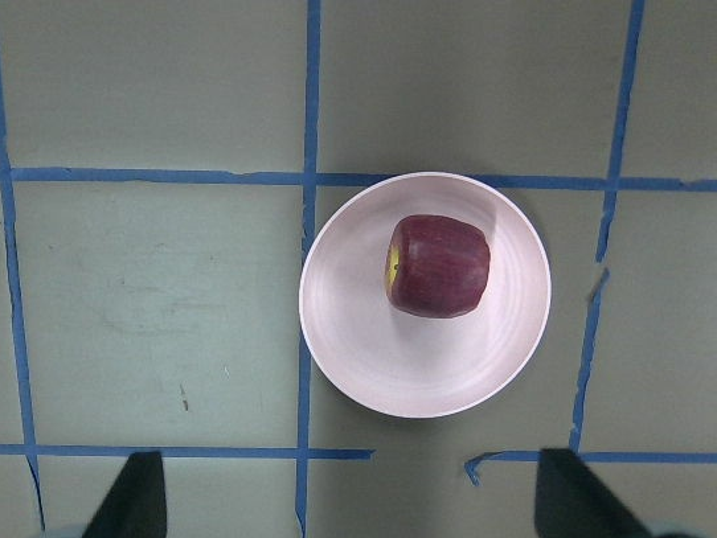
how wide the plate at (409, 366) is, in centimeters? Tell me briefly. Best guess: 19.7 cm.
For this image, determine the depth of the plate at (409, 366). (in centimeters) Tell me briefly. Somewhere near 52.2 cm.
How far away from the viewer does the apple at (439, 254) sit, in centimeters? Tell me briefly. 42.5 cm, roughly.
